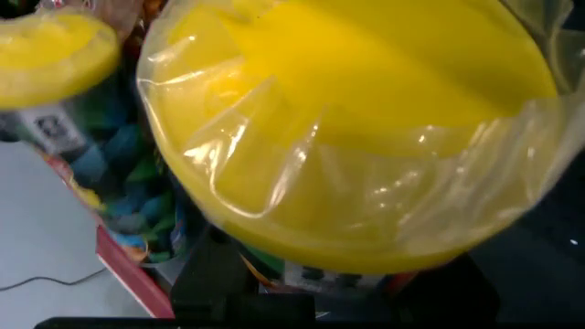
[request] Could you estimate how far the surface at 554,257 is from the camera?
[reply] 317 millimeters
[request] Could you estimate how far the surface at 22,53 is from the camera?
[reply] 113 millimeters
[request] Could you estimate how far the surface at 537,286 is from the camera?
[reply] 298 millimeters
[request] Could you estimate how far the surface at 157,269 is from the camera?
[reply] 277 millimeters
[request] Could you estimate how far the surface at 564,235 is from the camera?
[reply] 321 millimeters
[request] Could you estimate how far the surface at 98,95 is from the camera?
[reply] 125 millimeters
